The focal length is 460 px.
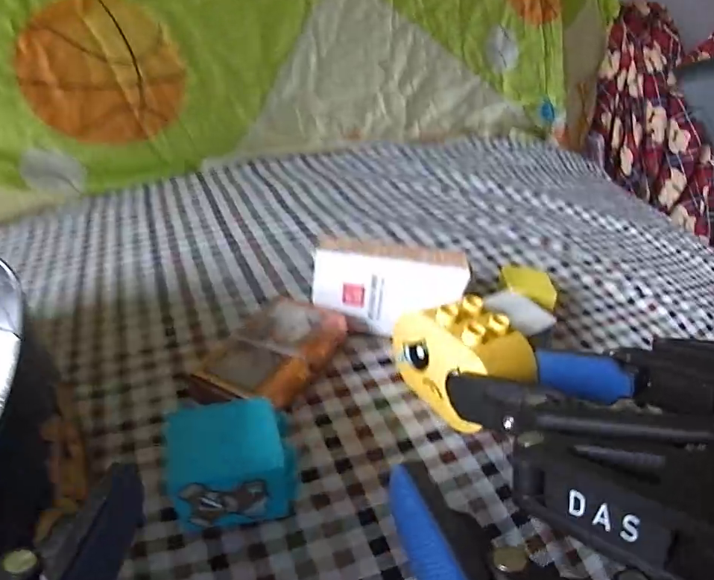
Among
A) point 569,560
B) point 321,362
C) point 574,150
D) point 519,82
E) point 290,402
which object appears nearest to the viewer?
point 569,560

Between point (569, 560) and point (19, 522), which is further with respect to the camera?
point (569, 560)

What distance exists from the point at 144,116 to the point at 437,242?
28.6 centimetres

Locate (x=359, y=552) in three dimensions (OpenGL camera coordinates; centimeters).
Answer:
(0.4, -8.8, -13.7)

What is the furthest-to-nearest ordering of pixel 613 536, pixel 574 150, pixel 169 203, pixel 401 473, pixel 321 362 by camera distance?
pixel 574 150 > pixel 169 203 > pixel 321 362 > pixel 401 473 > pixel 613 536

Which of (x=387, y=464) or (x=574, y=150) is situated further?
(x=574, y=150)

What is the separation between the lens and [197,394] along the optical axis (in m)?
0.184

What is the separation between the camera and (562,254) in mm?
336

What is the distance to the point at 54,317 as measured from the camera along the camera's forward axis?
236 millimetres

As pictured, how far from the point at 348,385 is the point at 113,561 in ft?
0.463

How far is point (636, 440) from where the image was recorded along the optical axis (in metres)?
0.096

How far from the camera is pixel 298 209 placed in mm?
372

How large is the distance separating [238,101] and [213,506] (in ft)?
1.299

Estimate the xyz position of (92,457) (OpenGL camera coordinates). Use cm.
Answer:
(-10.8, -6.8, -15.6)

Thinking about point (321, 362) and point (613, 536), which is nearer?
point (613, 536)

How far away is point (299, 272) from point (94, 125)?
254 mm

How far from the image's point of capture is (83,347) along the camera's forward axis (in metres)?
0.214

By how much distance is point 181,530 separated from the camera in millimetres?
135

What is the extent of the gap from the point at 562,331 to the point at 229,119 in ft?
1.173

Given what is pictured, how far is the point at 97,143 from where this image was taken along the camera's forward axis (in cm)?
36.5

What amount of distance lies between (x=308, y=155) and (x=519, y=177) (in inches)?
9.36

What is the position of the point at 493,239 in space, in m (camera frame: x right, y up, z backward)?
(0.107, 0.041, -0.345)

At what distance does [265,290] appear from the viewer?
0.883 ft
